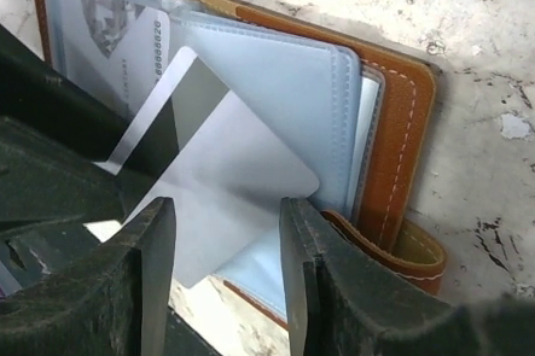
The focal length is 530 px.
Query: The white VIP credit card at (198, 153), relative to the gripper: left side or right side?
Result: left
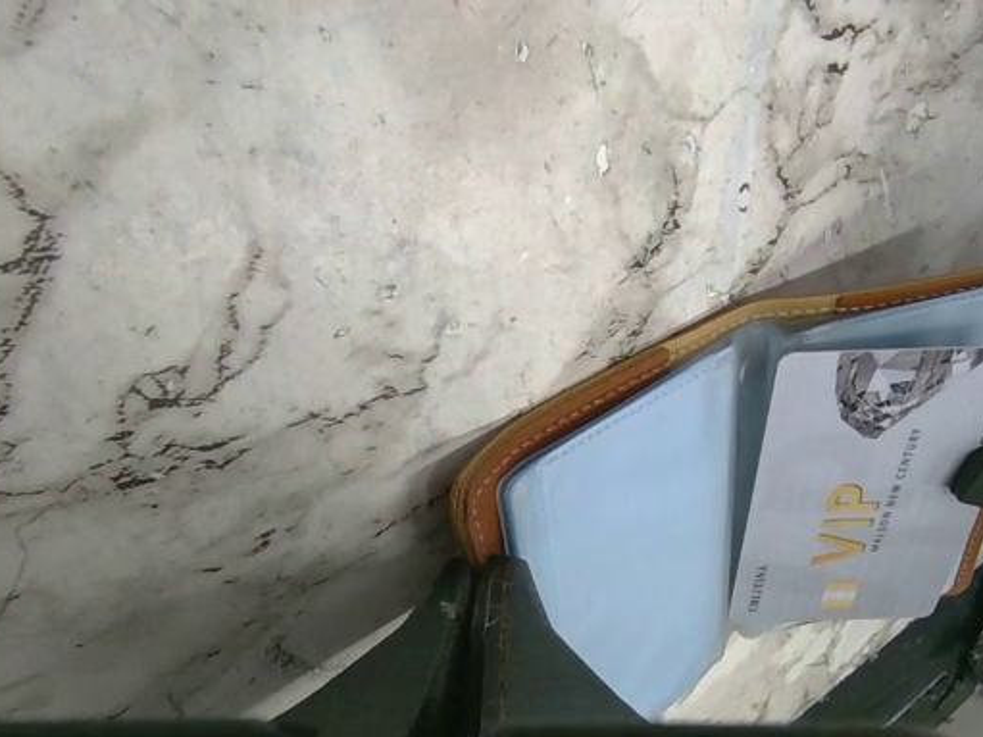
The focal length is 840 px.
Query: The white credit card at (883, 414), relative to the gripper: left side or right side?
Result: right
